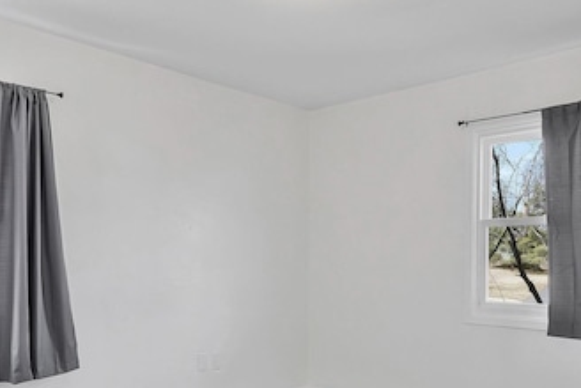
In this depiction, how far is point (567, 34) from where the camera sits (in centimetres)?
359

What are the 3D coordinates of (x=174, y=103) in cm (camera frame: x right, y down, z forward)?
(-81, -62, 415)

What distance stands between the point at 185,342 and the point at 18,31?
2.23 metres

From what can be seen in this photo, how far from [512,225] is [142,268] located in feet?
8.12

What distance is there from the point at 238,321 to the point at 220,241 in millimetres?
633

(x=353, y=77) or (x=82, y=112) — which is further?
(x=353, y=77)

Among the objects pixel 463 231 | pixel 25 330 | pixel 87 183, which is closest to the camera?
pixel 25 330

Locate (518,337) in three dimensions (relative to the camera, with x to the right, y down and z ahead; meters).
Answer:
(1.46, 0.93, 3.91)

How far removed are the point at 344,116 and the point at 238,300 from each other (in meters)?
1.73

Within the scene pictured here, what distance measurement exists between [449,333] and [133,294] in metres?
2.19

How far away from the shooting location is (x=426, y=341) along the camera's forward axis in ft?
14.2

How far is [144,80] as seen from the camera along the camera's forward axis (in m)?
3.95

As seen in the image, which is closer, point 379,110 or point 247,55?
point 247,55

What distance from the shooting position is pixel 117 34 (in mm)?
3459

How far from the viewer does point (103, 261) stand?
3608 mm

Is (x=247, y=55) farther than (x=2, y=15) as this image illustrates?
Yes

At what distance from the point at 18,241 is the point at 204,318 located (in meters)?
1.58

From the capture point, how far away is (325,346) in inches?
194

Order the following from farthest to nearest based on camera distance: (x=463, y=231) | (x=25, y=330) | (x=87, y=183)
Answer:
(x=463, y=231) → (x=87, y=183) → (x=25, y=330)

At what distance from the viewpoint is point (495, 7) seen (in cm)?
320

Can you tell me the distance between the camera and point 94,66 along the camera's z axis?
12.0 ft

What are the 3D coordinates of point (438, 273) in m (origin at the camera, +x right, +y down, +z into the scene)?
(1.04, 0.57, 4.29)

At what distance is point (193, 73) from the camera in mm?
4203
